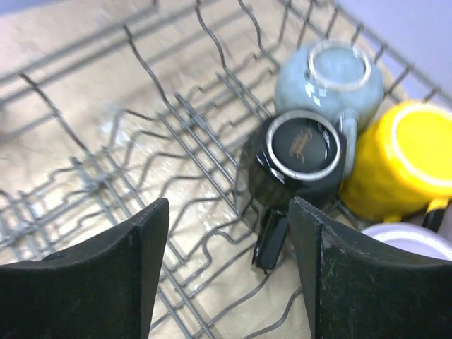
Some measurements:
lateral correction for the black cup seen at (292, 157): right
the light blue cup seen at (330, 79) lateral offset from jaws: 8 centimeters to the right
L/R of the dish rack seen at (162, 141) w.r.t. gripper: left
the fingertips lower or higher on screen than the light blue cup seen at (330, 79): lower
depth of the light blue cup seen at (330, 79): 23 centimeters
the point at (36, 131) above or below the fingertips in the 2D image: above
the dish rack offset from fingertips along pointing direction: 14 centimeters
